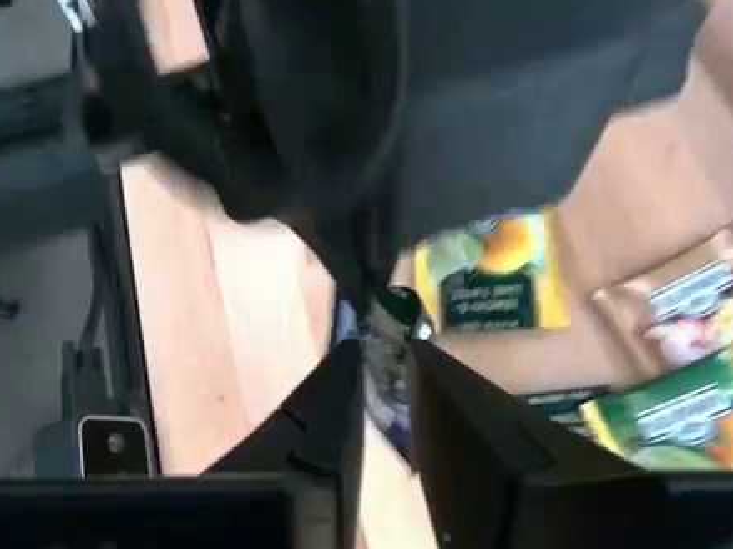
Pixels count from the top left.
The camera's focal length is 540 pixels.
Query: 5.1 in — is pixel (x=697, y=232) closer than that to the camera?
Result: no
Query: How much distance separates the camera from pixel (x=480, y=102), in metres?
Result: Pixel (x=480, y=102) sits about 0.069 m away.
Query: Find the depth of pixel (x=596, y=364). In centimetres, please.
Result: About 23.5 cm from the camera.
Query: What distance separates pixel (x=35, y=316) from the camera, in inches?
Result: Approximately 51.6 in.
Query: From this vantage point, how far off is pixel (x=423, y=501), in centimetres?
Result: Roughly 23.5 cm from the viewpoint.
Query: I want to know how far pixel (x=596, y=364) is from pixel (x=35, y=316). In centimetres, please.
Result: Best guess: 142.1 cm.
